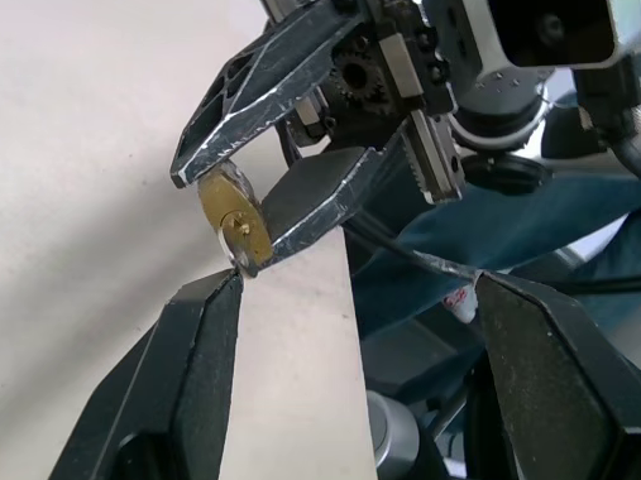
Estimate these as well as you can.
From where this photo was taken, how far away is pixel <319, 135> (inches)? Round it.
Estimated at 6 inches.

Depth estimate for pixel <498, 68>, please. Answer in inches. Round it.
6 inches, roughly.

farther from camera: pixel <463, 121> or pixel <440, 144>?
The more distant is pixel <463, 121>.

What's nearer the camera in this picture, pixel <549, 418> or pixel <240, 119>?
Pixel <549, 418> is the nearer one.

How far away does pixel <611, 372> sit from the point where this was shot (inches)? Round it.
The depth is 3 inches.

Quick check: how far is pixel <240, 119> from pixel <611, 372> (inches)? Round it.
~3 inches

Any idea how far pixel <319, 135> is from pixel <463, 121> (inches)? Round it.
Around 7 inches.

